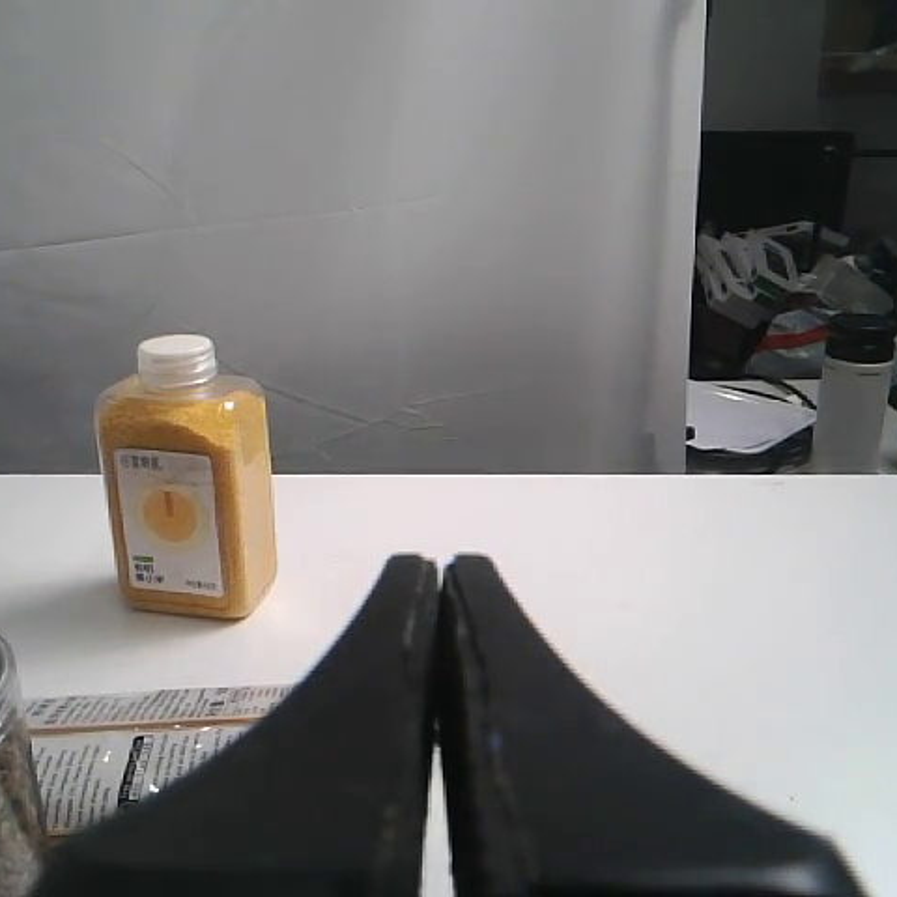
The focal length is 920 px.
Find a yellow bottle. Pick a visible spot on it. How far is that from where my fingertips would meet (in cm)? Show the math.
Where the fingertips would meet: at (438, 670), depth ~ 12.0 cm
Yellow bottle: at (180, 428), depth ~ 49.7 cm
Forward = object depth - fingertip depth = 49.7 - 12.0 = 37.7 cm
Right of the fingertips ~ -13.4 cm
Down from the fingertips ~ -2.4 cm
Total distance = sqrt(forward**2 + right**2 + down**2) = sqrt(37.7**2 + (-13.4)**2 + (-2.4)**2) = 40.1 cm
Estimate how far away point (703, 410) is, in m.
1.20
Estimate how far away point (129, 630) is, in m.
0.53
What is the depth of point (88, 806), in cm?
37.7
